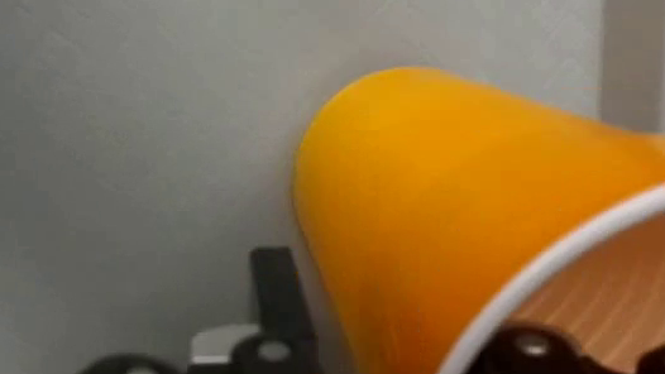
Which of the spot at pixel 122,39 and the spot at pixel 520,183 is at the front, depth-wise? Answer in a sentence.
Comparing the spot at pixel 122,39 and the spot at pixel 520,183, the smaller distance from the camera belongs to the spot at pixel 520,183.
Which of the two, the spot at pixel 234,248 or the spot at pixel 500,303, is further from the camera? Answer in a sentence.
Between the spot at pixel 234,248 and the spot at pixel 500,303, the more distant from the lens is the spot at pixel 234,248.
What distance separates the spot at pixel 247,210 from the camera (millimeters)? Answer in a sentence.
From where the picture was taken, the spot at pixel 247,210 is about 240 millimeters away.
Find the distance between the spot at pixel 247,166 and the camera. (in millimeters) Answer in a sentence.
The distance from the camera to the spot at pixel 247,166 comes out to 236 millimeters.
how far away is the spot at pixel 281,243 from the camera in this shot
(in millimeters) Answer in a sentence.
Measured from the camera, the spot at pixel 281,243 is 246 millimeters away.
